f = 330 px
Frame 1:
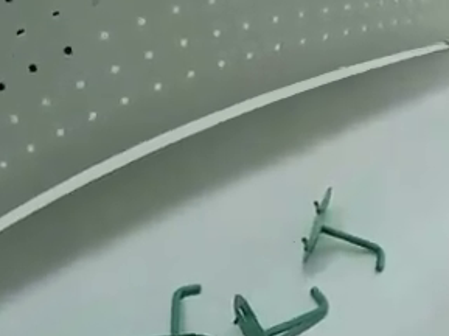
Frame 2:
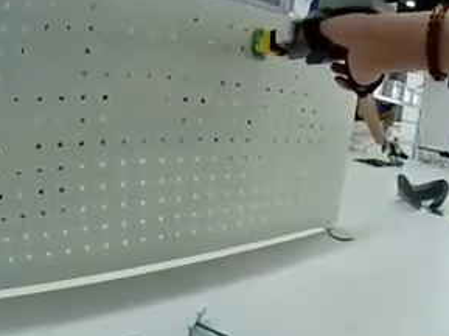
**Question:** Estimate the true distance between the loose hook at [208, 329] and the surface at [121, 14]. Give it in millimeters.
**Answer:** 359 mm

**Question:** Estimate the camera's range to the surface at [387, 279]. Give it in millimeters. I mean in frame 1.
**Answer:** 144 mm

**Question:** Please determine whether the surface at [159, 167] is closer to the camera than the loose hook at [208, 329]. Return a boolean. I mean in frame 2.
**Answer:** false

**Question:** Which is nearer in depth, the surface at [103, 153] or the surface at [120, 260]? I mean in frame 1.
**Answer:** the surface at [120, 260]

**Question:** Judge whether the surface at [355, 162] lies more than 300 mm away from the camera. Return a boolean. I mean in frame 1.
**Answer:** false

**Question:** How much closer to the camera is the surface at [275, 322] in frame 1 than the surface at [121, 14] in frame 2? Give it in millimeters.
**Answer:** 198 mm

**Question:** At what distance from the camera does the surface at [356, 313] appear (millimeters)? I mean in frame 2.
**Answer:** 355 mm

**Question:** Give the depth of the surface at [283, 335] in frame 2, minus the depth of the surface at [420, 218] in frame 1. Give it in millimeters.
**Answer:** 150 mm

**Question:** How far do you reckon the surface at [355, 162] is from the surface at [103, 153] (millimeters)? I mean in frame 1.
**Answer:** 185 mm

